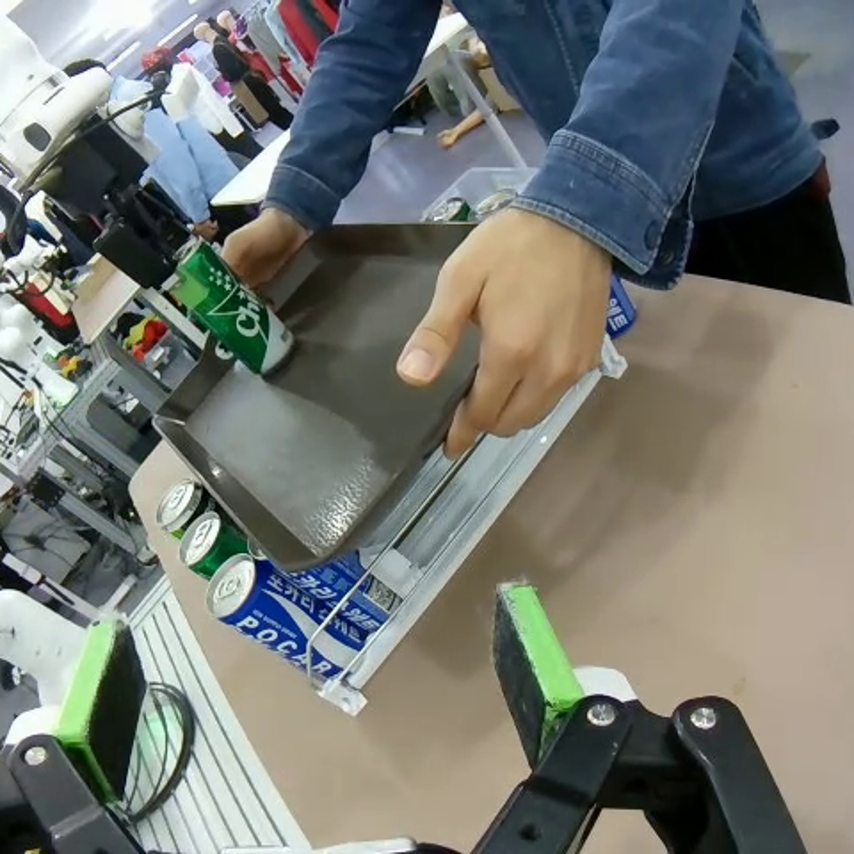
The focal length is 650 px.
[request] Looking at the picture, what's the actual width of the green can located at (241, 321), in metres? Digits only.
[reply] 0.048
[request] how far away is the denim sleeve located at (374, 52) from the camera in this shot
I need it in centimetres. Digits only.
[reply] 61.0
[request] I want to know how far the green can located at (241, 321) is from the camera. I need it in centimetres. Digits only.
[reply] 55.1
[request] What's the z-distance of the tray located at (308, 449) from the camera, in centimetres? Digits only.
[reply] 49.7
